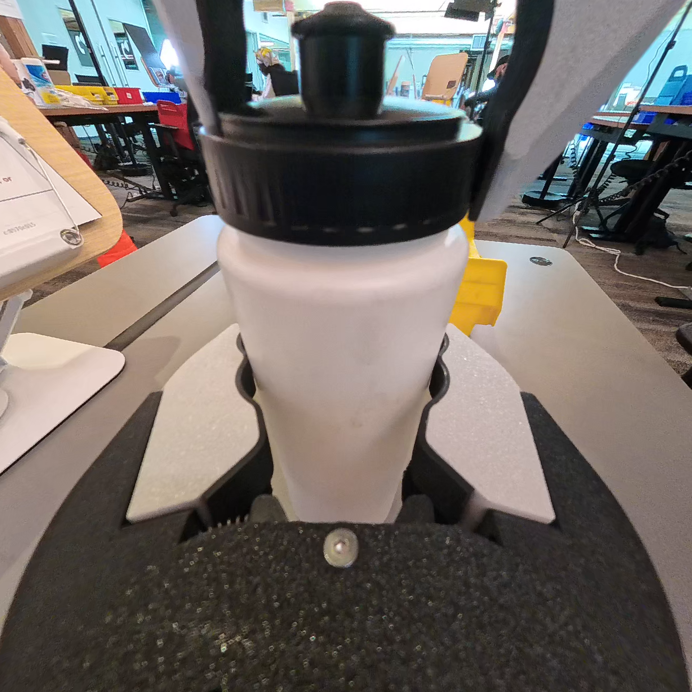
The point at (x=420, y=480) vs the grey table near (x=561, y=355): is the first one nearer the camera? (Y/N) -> Y
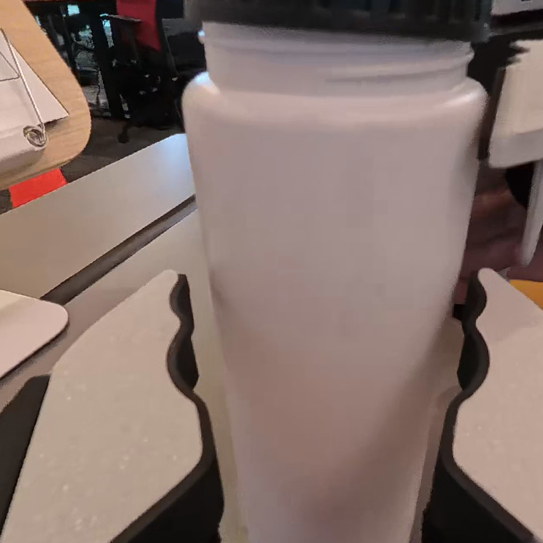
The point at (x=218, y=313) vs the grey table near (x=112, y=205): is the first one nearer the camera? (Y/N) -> Y
